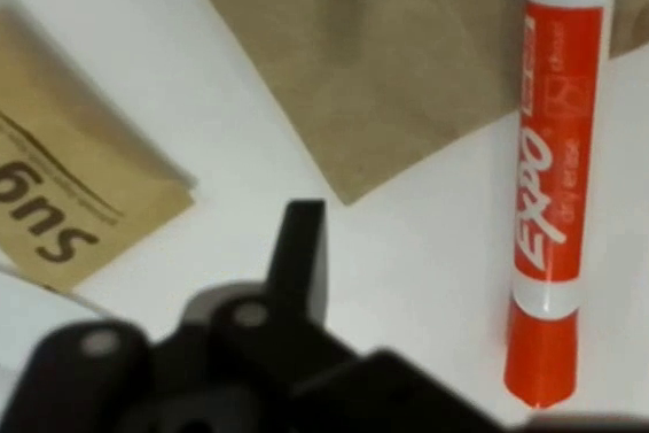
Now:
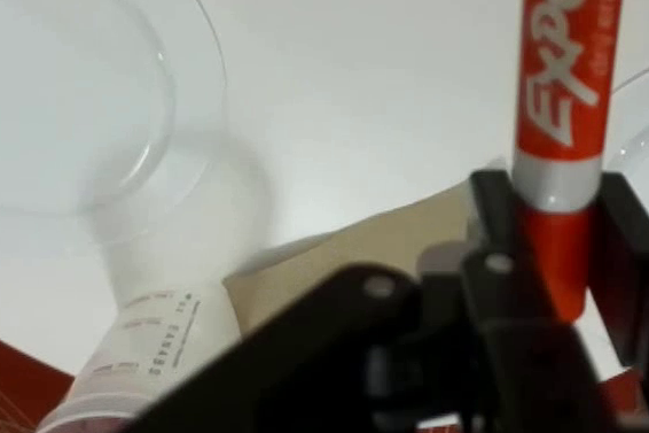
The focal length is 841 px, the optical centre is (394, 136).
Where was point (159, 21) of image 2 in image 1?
out of view
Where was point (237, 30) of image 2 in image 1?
out of view
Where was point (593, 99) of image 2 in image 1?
moved
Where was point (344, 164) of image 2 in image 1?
out of view
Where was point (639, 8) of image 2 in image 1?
out of view
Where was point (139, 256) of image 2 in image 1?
out of view
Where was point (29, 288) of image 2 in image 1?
out of view
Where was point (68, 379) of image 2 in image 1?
out of view
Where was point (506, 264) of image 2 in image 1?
on the gripper
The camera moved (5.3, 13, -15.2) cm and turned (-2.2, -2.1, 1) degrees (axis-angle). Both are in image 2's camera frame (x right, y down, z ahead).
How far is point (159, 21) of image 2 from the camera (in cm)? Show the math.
In image 1: out of view, so can't triangulate
Depth by eye ≈ 38.2 cm
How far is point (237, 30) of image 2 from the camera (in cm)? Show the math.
In image 1: out of view, so can't triangulate
Depth by eye ≈ 38.7 cm
